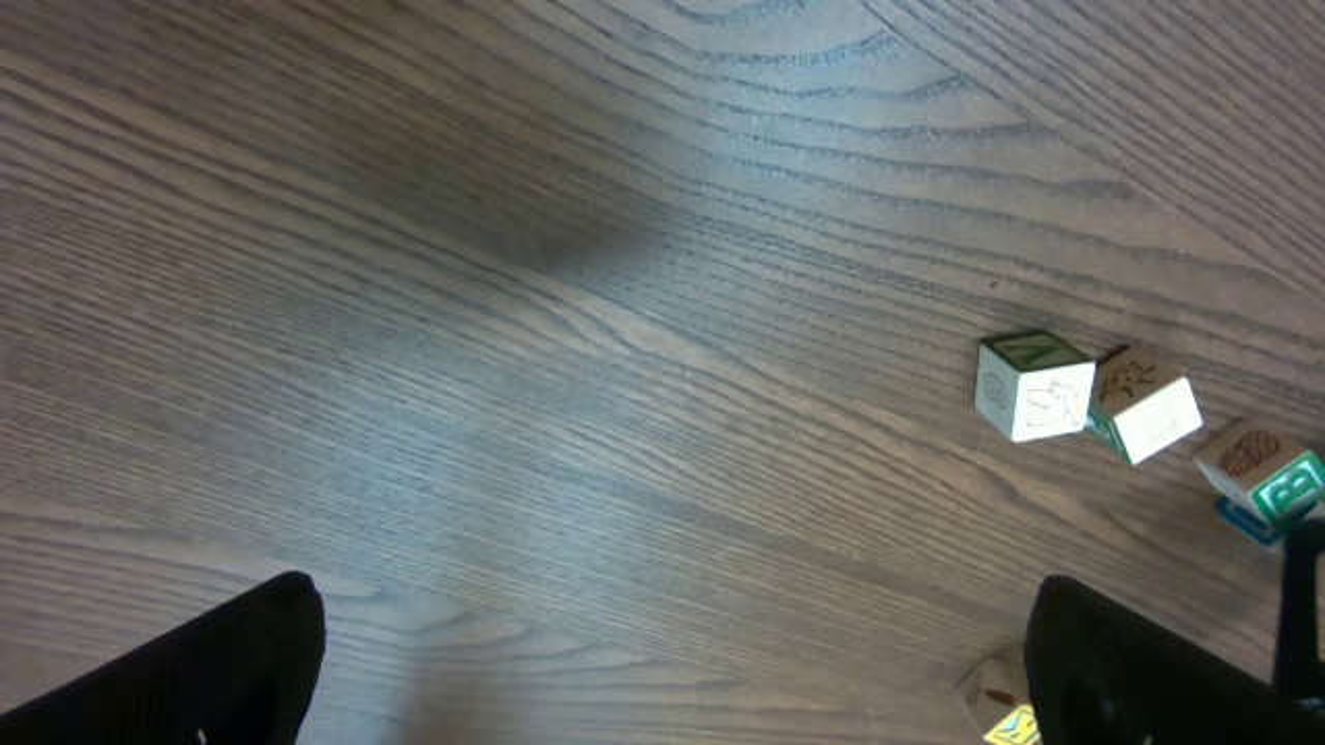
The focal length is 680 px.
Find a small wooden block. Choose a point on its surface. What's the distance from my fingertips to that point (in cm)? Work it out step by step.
Where the fingertips would meet: pixel (659, 612), depth ≈ 9.5 cm
Small wooden block: pixel (1257, 466), depth ≈ 28.8 cm
Forward = object depth - fingertip depth = 28.8 - 9.5 = 19.3 cm
Right of the fingertips ≈ 25.7 cm
Down from the fingertips ≈ 0.6 cm
Total distance = √(forward² + right² + down²) = √(19.3² + 25.7² + 0.6²) = 32.1 cm
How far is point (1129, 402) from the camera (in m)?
0.259
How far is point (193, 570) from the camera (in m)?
0.277
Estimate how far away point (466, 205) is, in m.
0.224
